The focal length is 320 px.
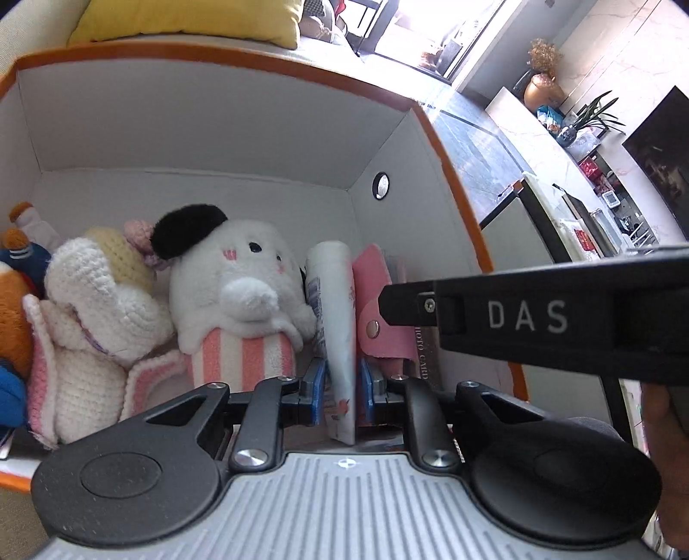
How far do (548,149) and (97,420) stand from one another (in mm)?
2386

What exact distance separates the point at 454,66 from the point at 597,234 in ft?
7.184

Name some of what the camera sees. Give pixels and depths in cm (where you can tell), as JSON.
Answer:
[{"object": "cream crochet toy", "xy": [92, 309], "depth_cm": 10.7}, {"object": "white printed tube", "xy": [336, 309]}, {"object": "black ear", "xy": [188, 230], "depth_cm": 13.6}, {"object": "pink snap pouch", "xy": [372, 303]}, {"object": "orange-rimmed box", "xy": [240, 124], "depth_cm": 20.8}]

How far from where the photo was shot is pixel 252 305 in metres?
0.129

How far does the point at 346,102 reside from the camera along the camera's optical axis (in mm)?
209

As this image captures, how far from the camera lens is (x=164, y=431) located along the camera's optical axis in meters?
0.064

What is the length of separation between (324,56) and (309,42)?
0.228 feet

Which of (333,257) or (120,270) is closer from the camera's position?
(120,270)

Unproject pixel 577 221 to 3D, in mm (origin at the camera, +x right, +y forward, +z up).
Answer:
(555, 615, 178)

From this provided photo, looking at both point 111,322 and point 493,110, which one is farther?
point 493,110

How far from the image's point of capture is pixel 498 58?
5.752 feet

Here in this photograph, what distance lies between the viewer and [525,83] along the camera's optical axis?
5.824 feet

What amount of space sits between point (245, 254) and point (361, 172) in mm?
163

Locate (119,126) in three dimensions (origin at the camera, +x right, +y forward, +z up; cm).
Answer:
(-16.6, 17.1, 12.4)

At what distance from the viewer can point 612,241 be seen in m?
0.715

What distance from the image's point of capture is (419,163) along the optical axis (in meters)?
0.200

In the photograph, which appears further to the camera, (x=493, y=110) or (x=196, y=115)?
(x=493, y=110)

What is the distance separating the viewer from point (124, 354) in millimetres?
124
